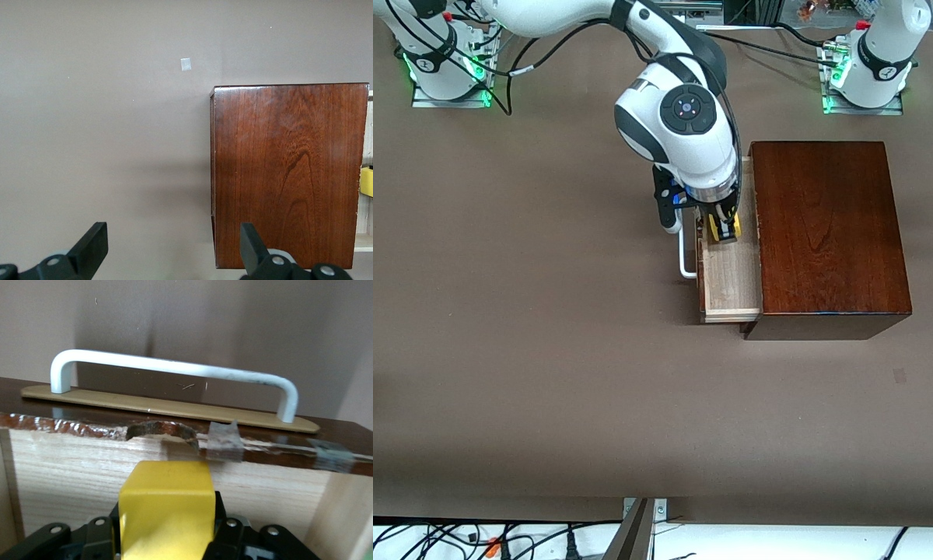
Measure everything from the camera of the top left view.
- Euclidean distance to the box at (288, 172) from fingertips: 0.299 m
